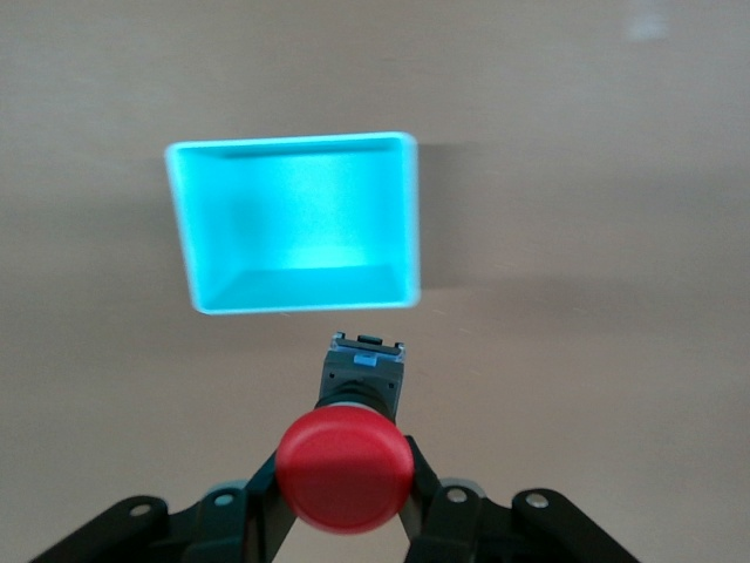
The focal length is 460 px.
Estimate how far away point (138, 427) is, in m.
0.405
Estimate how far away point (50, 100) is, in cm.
31.9
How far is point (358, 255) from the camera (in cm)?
35.5
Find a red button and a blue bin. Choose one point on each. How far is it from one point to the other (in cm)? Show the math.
Red button: pixel (345, 462), depth ≈ 12.3 cm
Blue bin: pixel (295, 223), depth ≈ 34.7 cm
Offset across the image ≈ 11.0 cm
Depth offset = 34.7 − 12.3 = 22.4 cm
Distance = √(offset across the image² + depth offset²) = √(11.0² + 22.4²) = 25.0 cm
